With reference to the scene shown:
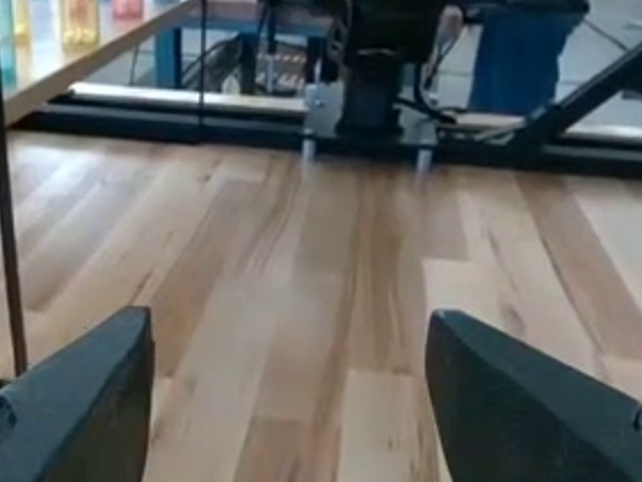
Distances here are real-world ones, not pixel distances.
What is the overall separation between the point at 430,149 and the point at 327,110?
12.2 cm

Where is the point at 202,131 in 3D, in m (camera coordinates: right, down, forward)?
(-0.115, -0.105, 0.701)

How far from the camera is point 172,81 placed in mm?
1732

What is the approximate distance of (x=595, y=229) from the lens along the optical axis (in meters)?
0.580

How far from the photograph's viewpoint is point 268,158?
676 mm

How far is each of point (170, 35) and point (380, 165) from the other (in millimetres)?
1168

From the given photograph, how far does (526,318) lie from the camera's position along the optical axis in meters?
0.454

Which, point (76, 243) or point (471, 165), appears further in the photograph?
point (471, 165)

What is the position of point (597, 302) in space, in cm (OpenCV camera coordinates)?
(16.9, 3.7, 47.9)

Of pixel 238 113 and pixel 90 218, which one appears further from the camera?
pixel 238 113

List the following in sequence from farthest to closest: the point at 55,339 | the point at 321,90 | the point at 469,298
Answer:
1. the point at 321,90
2. the point at 469,298
3. the point at 55,339

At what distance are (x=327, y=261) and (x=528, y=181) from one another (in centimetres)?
24.8

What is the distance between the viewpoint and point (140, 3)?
0.504m

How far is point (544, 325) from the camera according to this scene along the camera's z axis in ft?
1.470

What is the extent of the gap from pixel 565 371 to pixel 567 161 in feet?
2.081

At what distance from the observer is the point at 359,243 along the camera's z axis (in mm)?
529

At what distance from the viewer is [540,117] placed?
676mm

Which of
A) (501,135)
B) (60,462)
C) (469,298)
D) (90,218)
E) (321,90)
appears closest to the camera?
(60,462)

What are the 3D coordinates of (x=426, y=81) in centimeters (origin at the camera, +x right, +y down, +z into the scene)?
(9.5, -14.8, 69.4)

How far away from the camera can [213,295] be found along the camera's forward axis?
1.473 feet

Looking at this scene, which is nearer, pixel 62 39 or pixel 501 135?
pixel 62 39

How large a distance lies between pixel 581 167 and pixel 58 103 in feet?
1.667

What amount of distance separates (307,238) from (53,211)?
0.192 metres
